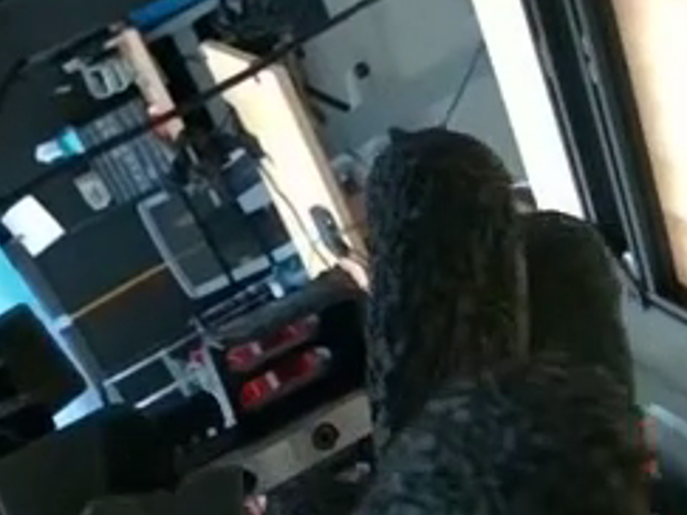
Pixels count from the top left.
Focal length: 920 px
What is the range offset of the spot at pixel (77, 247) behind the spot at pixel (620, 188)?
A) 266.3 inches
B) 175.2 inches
B)
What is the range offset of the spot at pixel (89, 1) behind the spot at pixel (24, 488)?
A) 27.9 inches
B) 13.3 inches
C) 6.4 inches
B)
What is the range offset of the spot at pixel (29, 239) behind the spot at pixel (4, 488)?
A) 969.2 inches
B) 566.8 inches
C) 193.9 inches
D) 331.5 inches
C)
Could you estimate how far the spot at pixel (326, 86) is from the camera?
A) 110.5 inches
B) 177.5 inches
B)
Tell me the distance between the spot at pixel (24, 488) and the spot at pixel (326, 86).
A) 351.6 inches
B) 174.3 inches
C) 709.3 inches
B)
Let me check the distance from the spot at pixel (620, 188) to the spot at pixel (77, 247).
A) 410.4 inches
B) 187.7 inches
B)
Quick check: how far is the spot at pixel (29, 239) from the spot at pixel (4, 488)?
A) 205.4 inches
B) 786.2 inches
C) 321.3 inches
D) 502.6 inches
A)
